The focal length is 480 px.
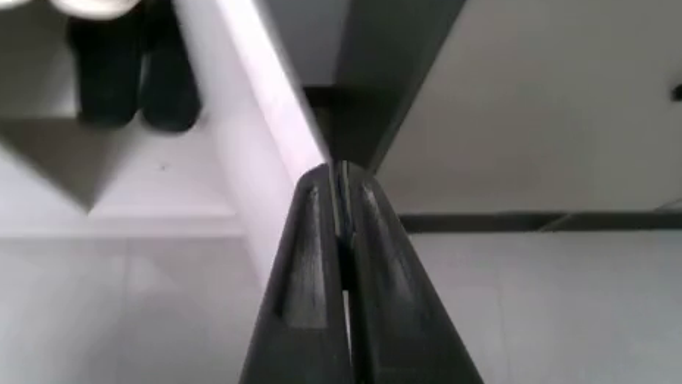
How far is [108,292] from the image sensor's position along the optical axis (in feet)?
2.859

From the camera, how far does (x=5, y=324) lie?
0.845 m

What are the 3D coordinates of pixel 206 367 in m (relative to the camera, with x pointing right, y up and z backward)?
(-0.245, -0.319, -0.850)

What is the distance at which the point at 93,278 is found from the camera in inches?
34.29

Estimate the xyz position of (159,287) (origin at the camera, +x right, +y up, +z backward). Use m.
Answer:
(-0.345, -0.181, -0.883)

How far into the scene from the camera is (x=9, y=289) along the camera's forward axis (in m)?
0.857

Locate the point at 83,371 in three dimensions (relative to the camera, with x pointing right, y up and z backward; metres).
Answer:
(-0.473, -0.329, -0.836)

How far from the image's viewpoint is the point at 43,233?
0.873m

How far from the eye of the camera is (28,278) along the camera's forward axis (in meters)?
0.862

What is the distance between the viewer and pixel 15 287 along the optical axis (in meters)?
0.858

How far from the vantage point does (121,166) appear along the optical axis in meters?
0.768

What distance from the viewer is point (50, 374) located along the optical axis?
83.0cm
